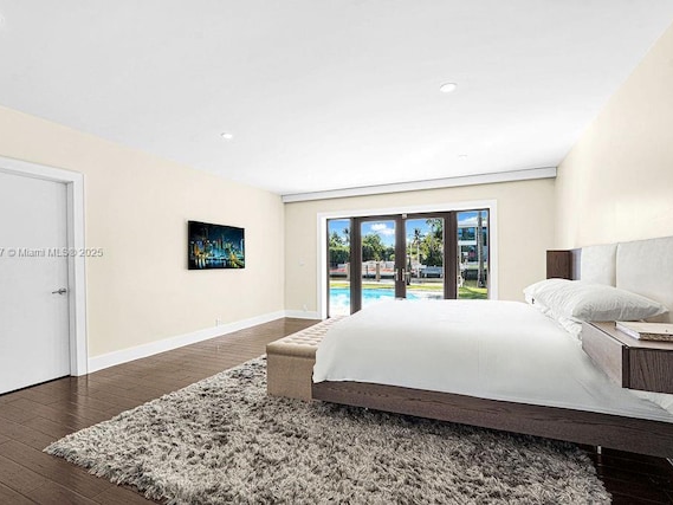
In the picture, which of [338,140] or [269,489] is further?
[338,140]

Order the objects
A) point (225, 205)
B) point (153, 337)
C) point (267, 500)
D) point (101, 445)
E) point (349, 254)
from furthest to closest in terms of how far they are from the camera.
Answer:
point (349, 254) → point (225, 205) → point (153, 337) → point (101, 445) → point (267, 500)

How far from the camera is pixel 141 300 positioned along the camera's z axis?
424cm

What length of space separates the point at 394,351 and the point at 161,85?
2.70 m

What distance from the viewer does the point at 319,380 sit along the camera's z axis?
2542mm

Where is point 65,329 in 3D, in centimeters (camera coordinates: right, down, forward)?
(-286, 81, 354)

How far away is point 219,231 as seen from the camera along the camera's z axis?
5.43m

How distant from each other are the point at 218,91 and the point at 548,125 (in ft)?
10.7

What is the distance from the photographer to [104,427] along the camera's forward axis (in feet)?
7.81

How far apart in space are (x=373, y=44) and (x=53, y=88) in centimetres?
253

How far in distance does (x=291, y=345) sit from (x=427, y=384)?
3.68 feet

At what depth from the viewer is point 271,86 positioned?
8.93 ft

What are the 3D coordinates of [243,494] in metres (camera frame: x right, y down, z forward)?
(-0.47, 1.21, 1.71)

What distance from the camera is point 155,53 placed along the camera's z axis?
2.25 meters

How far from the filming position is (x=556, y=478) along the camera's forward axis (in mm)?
1871

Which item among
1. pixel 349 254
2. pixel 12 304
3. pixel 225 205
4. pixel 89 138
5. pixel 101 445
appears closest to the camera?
pixel 101 445

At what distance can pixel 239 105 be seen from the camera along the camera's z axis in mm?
3055

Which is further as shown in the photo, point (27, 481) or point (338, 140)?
point (338, 140)

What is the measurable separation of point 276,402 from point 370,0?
282 centimetres

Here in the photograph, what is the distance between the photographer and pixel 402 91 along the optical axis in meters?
2.84

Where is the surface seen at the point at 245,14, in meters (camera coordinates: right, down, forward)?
(-0.51, -1.34, 1.92)

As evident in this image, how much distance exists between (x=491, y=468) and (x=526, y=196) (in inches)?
183

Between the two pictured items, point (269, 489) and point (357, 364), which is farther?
point (357, 364)
